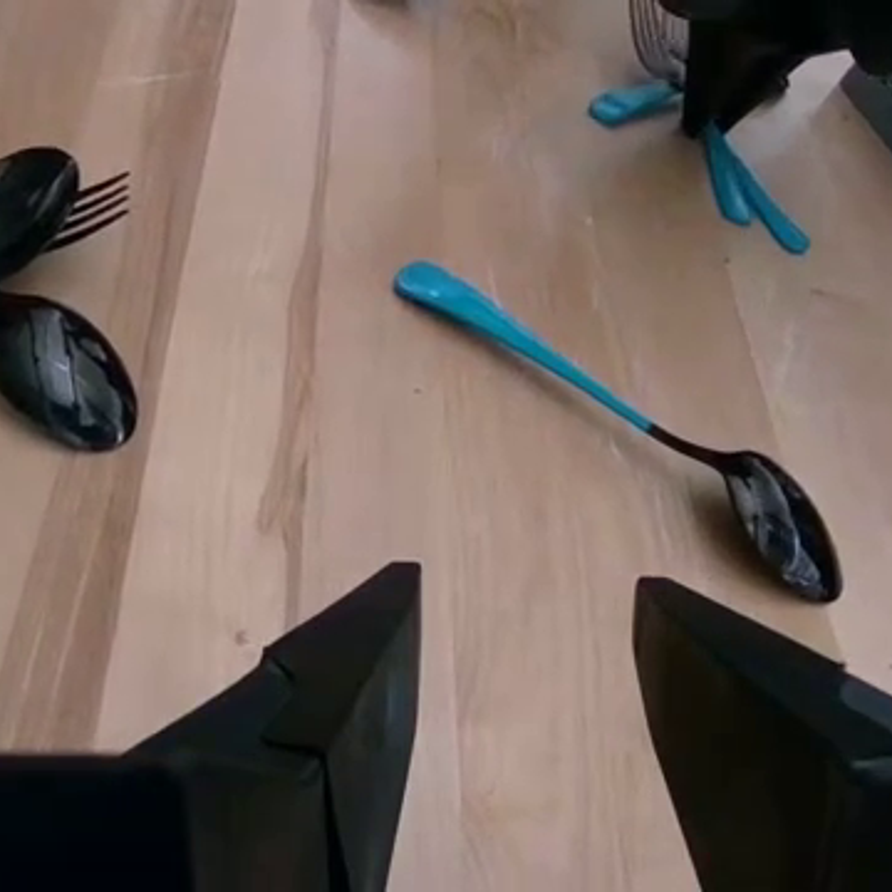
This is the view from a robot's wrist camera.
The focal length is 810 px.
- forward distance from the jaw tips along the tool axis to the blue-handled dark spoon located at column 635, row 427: 18 centimeters
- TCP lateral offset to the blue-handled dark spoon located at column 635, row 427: right: 5 centimeters
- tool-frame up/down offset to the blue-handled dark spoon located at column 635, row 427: down: 4 centimeters
